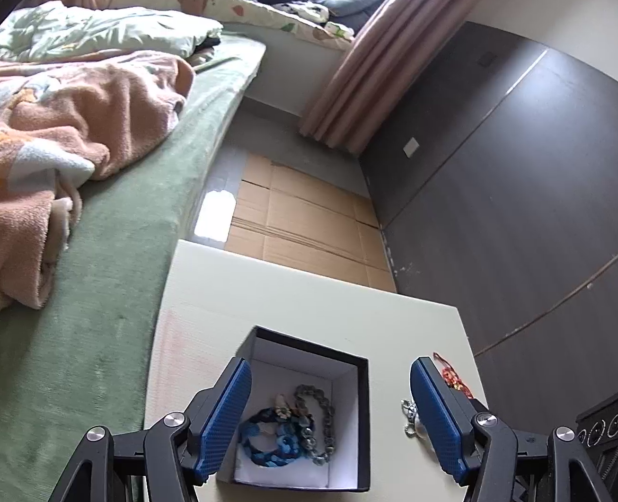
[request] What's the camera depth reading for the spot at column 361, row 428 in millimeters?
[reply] About 192 millimetres.
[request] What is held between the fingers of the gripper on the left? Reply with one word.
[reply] Nothing
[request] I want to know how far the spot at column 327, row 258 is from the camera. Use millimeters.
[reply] 1059 millimetres from the camera.
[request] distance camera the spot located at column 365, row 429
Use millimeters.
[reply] The depth is 189 millimetres.
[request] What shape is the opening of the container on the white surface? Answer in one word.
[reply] Square
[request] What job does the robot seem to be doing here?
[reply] Sorting bracelets into a box
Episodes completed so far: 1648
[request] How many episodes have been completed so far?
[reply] 1648 episodes
